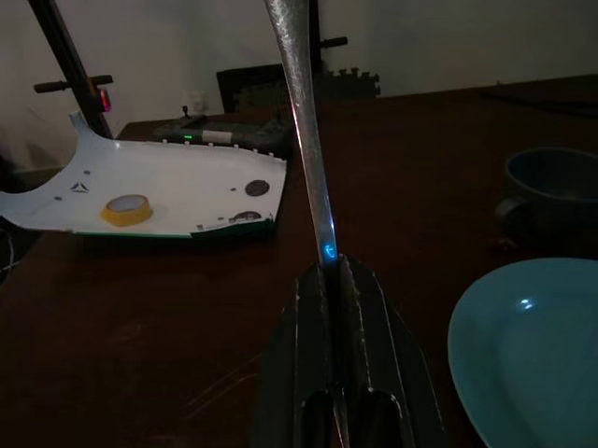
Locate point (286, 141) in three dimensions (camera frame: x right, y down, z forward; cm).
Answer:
(-2.7, -11.0, 51.3)

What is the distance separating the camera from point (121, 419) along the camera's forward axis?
0.817 feet

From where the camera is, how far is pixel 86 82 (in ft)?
3.968

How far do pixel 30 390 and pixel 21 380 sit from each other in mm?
15

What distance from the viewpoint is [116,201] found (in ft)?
1.356

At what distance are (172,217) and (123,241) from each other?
0.053 meters

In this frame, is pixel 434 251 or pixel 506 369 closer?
pixel 506 369

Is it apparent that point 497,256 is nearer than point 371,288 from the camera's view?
No

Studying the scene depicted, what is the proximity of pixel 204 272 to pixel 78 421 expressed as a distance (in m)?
0.145

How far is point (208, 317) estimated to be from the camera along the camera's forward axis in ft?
1.024

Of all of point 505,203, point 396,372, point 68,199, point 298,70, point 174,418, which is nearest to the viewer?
point 396,372

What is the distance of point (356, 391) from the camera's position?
68 millimetres

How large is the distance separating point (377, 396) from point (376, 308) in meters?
0.018

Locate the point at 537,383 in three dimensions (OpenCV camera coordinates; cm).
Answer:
(14.4, 9.8, 24.5)

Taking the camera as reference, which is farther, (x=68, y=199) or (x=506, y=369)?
(x=68, y=199)

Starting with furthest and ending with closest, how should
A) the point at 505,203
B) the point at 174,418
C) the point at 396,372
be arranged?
the point at 505,203 → the point at 174,418 → the point at 396,372

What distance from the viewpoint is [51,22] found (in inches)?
43.94

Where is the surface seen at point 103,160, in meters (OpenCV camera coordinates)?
(-0.251, -0.080, 0.477)

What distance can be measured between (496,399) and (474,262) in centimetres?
13.2

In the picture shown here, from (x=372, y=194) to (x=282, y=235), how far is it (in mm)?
118

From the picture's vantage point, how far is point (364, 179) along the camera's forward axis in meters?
0.467

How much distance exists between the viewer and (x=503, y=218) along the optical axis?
1.057ft

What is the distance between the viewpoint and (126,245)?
15.49 inches
